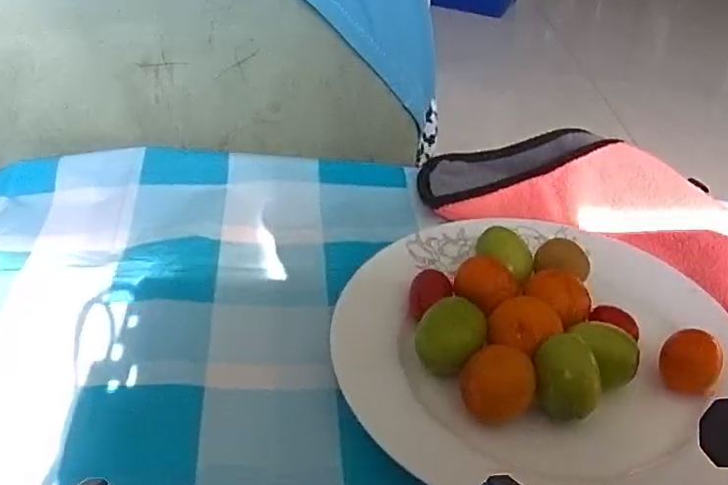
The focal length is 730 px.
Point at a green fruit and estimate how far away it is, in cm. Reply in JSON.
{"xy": [452, 330], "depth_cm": 30.1}
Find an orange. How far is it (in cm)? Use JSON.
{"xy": [495, 379], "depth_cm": 28.0}
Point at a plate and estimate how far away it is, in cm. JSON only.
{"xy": [631, 462], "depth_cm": 27.2}
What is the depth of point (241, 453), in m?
0.29
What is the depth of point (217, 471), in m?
0.28
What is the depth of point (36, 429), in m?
0.29
